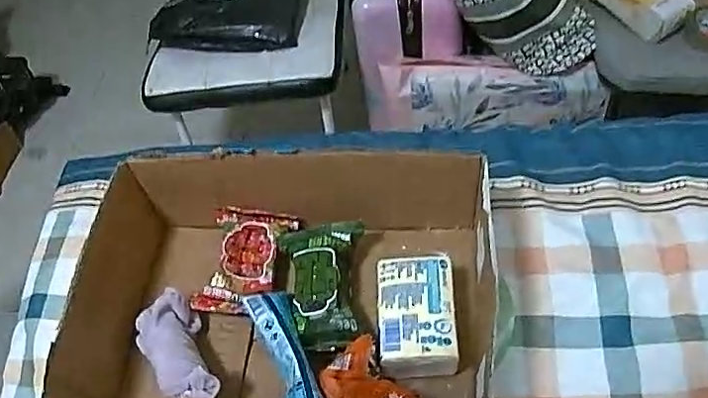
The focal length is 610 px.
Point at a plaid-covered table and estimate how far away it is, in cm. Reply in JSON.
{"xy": [699, 341], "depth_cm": 49.8}
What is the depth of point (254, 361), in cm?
52.1
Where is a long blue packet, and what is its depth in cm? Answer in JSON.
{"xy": [298, 375], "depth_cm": 44.4}
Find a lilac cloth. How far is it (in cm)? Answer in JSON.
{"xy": [176, 348], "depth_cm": 48.3}
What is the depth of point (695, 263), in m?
0.54
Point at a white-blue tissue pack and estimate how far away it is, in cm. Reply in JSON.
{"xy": [419, 313], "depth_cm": 48.1}
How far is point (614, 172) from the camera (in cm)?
60.6
